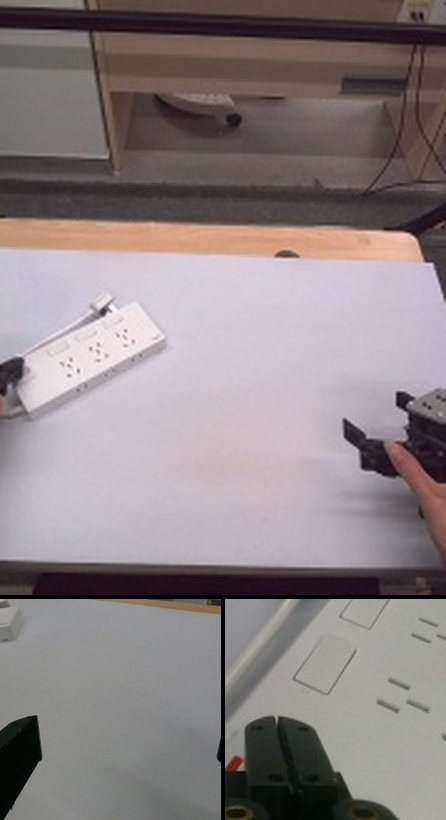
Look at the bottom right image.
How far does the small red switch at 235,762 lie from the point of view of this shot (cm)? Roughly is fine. 10 centimeters.
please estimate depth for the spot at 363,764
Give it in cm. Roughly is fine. The depth is 13 centimeters.
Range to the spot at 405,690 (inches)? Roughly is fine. Looks like 6 inches.
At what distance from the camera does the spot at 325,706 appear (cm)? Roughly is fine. Depth: 14 centimeters.
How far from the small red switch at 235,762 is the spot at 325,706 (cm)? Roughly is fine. About 5 centimeters, straight-line.
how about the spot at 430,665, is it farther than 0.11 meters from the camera Yes.
